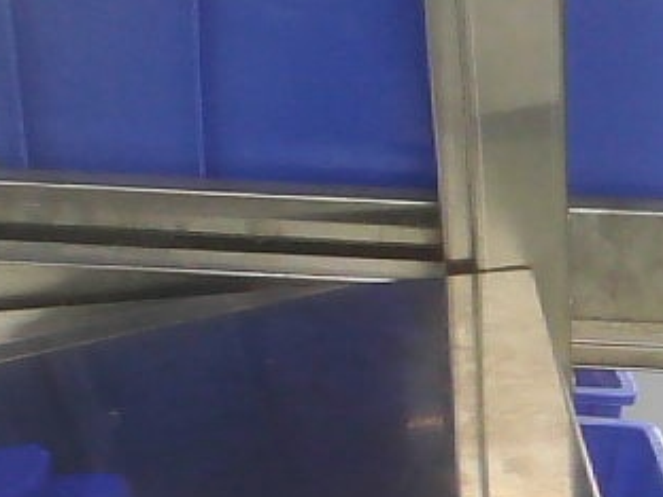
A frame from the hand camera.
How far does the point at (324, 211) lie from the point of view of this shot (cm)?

approximately 56.7 centimetres

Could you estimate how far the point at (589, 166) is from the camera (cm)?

approximately 57.7 centimetres

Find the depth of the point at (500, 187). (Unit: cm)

approximately 53.0 centimetres

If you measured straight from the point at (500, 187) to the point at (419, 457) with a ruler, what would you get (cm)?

approximately 19.0 centimetres

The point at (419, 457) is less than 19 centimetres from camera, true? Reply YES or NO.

NO

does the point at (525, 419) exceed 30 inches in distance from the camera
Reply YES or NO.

NO

